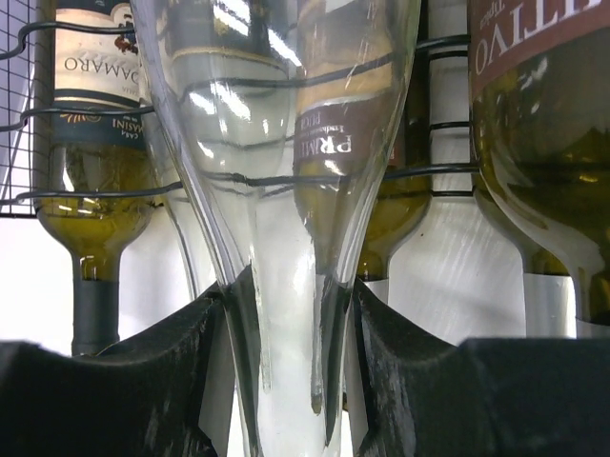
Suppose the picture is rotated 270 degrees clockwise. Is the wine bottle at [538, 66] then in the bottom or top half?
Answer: top
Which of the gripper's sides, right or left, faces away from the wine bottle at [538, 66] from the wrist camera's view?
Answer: left
